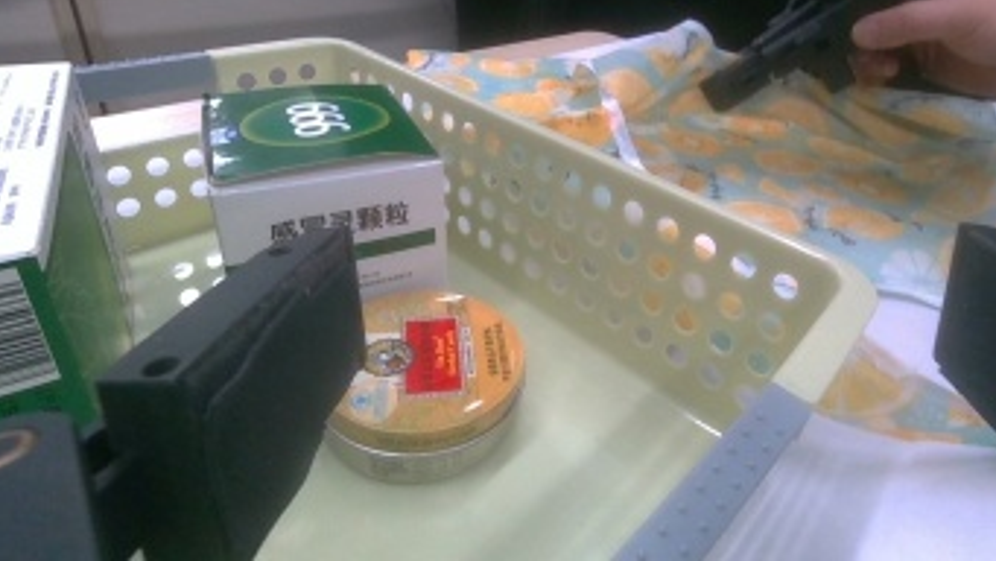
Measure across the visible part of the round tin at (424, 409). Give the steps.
Physical span: about 6.9 cm
Endpoints: (402, 480), (460, 296)
Span in the image = sqrt((460 - 402)^2 + (480 - 296)^2) = 193 px
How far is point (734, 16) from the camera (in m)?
1.127
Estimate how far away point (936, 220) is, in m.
0.382
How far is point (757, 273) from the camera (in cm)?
20.6
